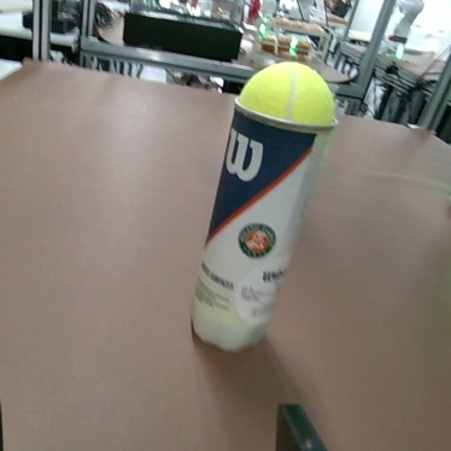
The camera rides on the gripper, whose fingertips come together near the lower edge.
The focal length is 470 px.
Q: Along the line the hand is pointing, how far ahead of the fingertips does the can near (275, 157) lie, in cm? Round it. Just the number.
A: 17
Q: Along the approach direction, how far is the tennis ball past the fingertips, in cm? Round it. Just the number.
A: 16
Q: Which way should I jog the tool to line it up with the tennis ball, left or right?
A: right
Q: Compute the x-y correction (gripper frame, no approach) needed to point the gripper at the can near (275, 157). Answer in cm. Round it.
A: right 8, up 11
